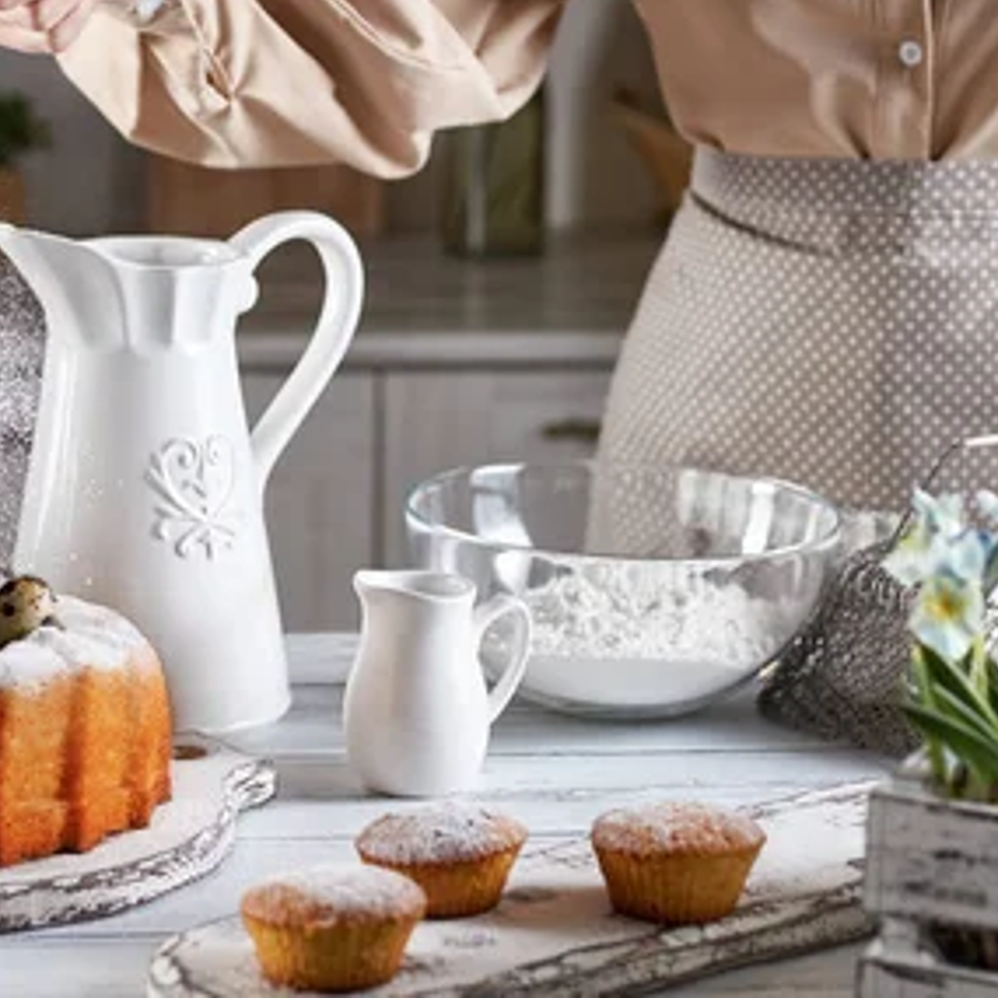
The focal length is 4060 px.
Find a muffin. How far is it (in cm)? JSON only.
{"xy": [446, 852], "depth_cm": 181.7}
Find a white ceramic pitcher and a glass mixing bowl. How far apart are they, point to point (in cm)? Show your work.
White ceramic pitcher: at (169, 446), depth ≈ 207.8 cm
Glass mixing bowl: at (632, 576), depth ≈ 206.7 cm
Gap in the image plane ≈ 24.4 cm
Depth gap = 207.8 − 206.7 = 1.1 cm
Distance = √(gap in the image plane² + depth gap²) = √(24.4² + 1.1²) = 24.4 cm
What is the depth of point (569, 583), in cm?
207.1
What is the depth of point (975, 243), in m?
2.362
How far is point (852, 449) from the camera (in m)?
2.399
